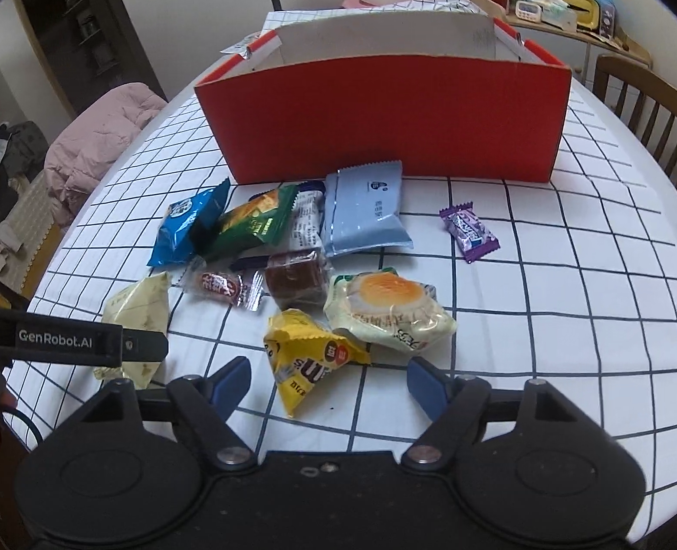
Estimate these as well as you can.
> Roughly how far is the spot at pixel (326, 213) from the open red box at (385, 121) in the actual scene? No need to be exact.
8 centimeters
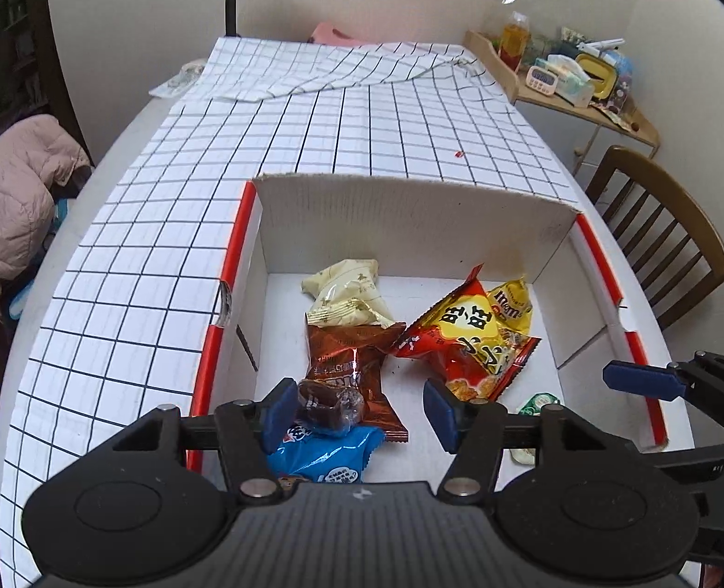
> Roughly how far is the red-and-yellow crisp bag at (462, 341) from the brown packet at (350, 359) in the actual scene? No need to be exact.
7 centimeters
